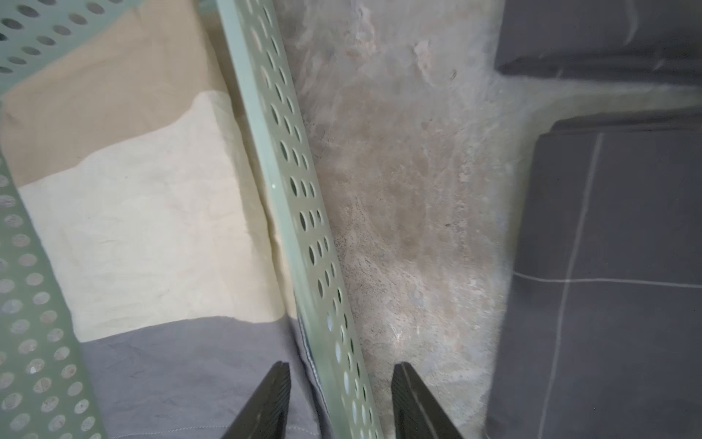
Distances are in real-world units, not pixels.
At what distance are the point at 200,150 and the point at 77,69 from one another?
0.269 ft

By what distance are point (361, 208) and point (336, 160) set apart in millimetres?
33

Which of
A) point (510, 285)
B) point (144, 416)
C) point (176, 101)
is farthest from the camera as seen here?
point (144, 416)

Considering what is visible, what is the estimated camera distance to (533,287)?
0.458 feet

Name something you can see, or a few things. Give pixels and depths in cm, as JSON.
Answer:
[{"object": "grey pillowcase", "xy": [182, 372], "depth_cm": 16.3}]

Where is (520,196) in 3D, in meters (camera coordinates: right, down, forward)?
(0.101, -0.016, 0.140)

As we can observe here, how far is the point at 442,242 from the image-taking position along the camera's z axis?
152mm

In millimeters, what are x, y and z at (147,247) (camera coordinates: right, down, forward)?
(-114, 12, 143)

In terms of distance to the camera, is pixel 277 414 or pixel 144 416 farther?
pixel 144 416

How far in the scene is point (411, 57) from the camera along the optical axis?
0.14m

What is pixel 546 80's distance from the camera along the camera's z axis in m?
0.13

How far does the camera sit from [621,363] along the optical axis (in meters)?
0.13

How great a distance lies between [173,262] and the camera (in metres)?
0.14

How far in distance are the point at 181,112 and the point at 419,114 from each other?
130 millimetres

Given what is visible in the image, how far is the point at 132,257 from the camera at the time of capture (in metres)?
0.15

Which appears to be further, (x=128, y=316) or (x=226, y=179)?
(x=128, y=316)

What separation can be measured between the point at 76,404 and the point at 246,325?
0.508ft

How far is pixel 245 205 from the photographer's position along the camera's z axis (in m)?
0.13
